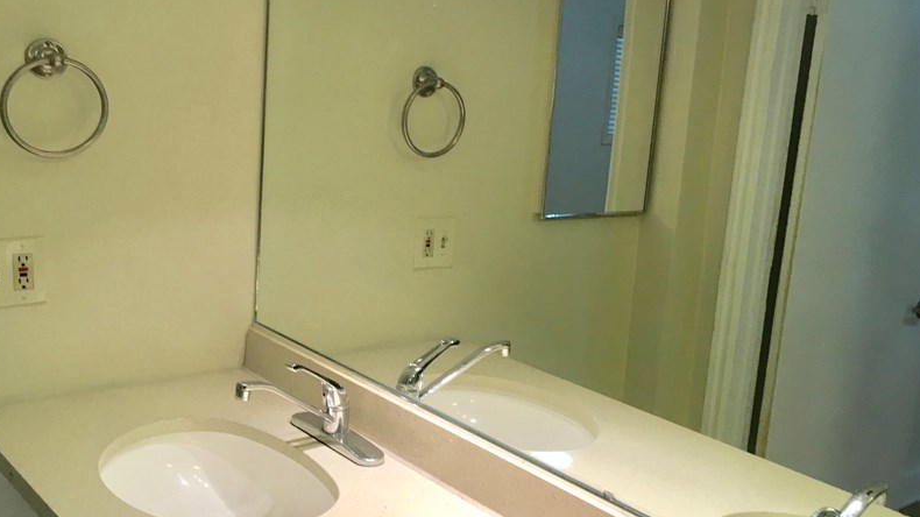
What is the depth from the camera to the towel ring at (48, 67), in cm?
174.5
